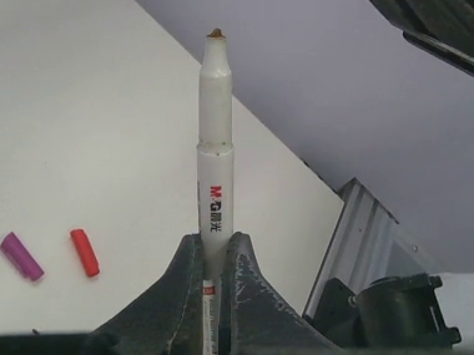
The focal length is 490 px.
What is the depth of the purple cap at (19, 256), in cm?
37.7
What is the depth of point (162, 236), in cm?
47.6
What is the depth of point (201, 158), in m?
0.127
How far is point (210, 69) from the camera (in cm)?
11.6
